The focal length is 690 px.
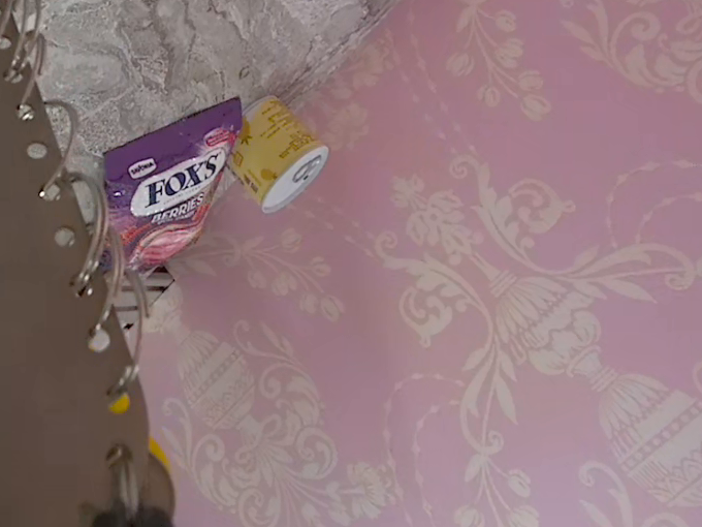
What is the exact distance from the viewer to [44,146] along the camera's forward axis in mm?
122

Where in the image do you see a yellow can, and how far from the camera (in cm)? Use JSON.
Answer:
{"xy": [279, 162], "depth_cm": 57.9}

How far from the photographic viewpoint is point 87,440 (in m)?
0.109

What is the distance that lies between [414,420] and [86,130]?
1.428 ft

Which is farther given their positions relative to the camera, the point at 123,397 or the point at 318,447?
the point at 318,447

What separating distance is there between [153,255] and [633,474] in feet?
1.412

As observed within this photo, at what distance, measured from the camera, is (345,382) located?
747mm

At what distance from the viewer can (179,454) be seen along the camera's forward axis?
2.562 ft

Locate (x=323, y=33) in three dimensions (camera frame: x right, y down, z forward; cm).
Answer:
(-2.3, -18.2, 59.2)

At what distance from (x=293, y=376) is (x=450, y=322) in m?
0.161

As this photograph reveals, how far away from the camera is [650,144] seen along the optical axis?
700mm

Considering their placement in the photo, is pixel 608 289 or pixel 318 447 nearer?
pixel 608 289

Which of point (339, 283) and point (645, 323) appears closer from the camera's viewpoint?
point (645, 323)

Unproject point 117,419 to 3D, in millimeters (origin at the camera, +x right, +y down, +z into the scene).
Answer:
(-37, 24, 110)

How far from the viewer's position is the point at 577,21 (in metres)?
0.709

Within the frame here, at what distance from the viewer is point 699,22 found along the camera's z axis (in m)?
0.693

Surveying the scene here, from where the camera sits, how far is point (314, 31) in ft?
1.885

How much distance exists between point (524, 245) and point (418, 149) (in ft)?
0.406
